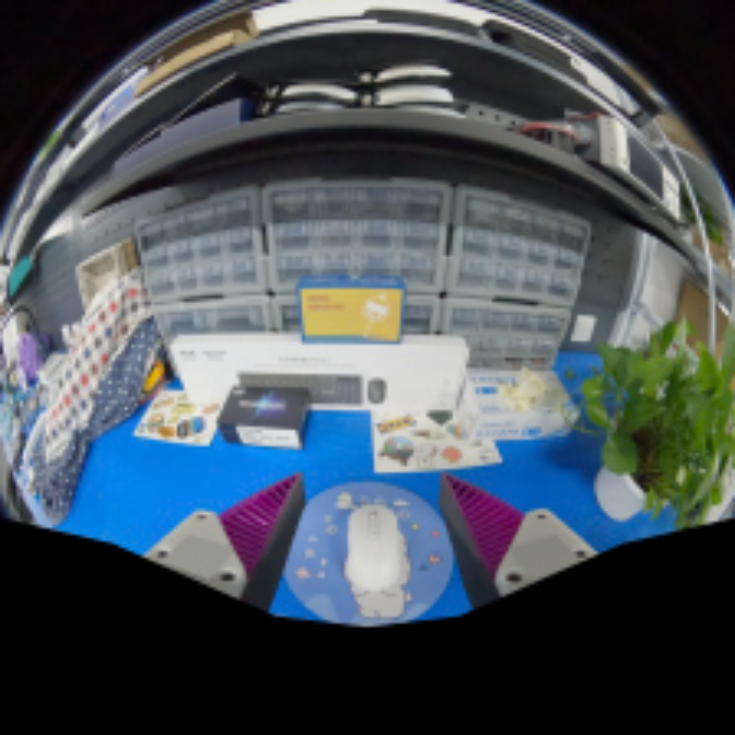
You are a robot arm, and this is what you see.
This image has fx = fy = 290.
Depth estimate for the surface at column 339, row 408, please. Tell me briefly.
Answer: 51.0cm or so.
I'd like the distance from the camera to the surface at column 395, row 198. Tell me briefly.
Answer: Approximately 36.1cm.
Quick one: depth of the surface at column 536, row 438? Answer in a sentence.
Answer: I'd say 44.7cm.
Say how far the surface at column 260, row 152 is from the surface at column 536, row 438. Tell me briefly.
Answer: Looks like 74.8cm.
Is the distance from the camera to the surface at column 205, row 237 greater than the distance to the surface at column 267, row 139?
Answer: Yes
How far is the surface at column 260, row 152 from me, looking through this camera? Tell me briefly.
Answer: Looks like 40.6cm.
